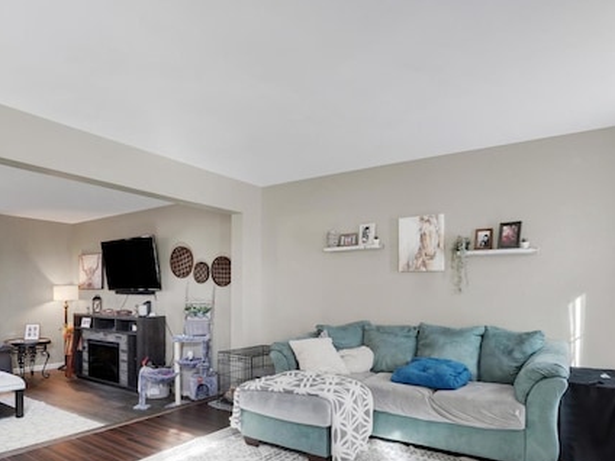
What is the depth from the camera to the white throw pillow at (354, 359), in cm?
398.2
